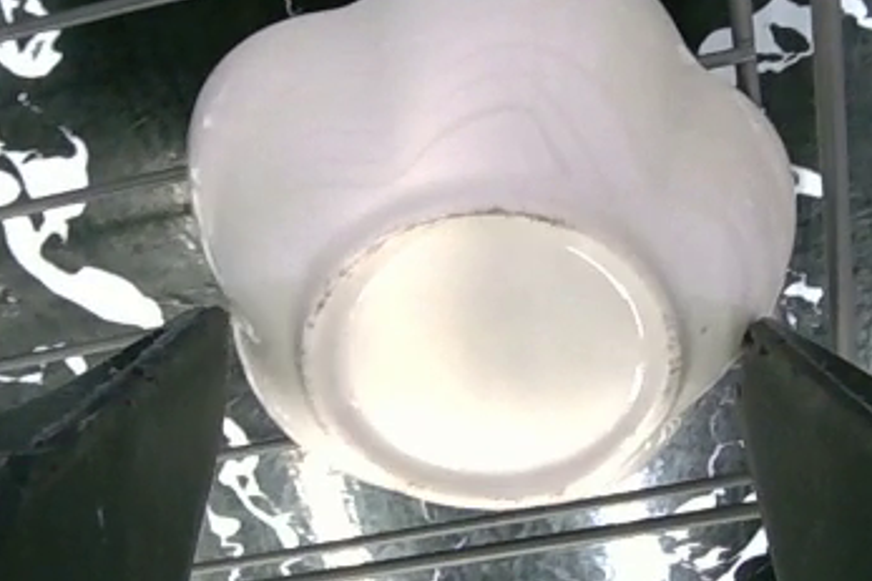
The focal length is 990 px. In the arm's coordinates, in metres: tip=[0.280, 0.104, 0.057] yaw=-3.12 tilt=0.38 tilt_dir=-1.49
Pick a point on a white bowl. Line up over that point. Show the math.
White bowl: pixel (486, 255)
Going straight down, the gripper lands at: (473, 342)
Error right in the picture ≈ 0.003 m
Error up in the picture ≈ 0.025 m
Picture right, in the arm's axes = (cos(yaw), sin(yaw)) = (cos(-3.12), sin(-3.12)) = (-1.000, -0.022)
Picture up, in the arm's axes = (-sin(yaw), cos(yaw)) = (0.022, -1.000)
Move = error right × picture right + error up × picture up = 0.003 × (-1.000, -0.022) + 0.025 × (0.022, -1.000) = (-0.002, -0.025) m
Target = tip + move = (0.280, 0.104) + (-0.002, -0.025) = (0.278, 0.079) m
Length of the move = √((-0.002)² + (-0.025)²) = 0.025 m
Lined up before the move (within 0.02 m)? 0.025 ≥ 0.02, so no
